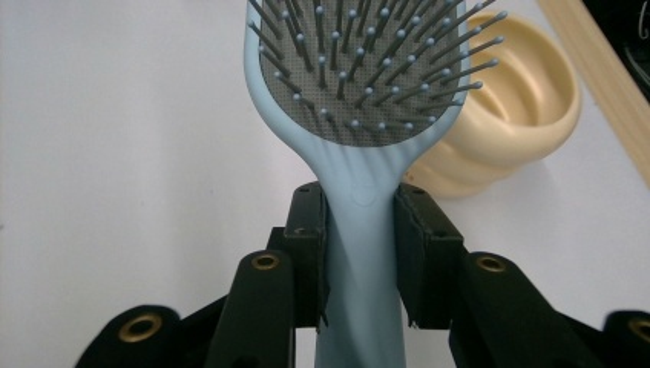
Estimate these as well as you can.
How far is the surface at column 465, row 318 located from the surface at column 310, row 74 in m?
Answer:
0.070 meters
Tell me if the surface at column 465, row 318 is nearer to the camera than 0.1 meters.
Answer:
yes
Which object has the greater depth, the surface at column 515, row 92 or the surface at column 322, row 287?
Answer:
the surface at column 515, row 92
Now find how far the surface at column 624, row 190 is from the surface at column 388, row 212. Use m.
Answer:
0.321 meters
